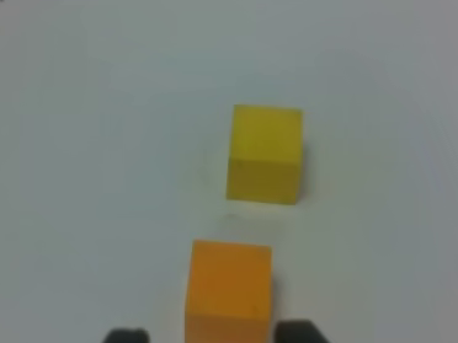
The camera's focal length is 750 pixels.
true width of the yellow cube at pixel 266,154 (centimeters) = 4
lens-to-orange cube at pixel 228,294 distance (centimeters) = 36
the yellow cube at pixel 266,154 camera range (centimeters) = 41
